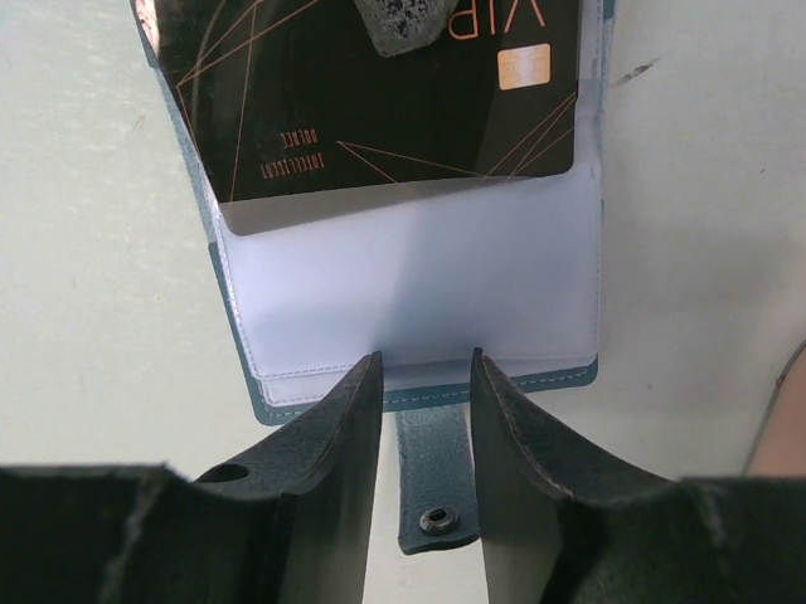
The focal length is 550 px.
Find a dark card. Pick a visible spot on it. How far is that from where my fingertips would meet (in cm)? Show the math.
Where the fingertips would meet: at (424, 363), depth ≈ 14.9 cm
Dark card: at (316, 116), depth ≈ 11.5 cm
Forward = object depth − fingertip depth = 11.5 − 14.9 = -3.4 cm
Right of the fingertips ≈ -2.3 cm
Down from the fingertips ≈ -5.6 cm
Distance = √(forward² + right² + down²) = √((-3.4)² + (-2.3)² + (-5.6)²) = 6.9 cm
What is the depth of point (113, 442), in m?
0.165
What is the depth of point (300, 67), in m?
0.109
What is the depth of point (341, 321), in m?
0.146
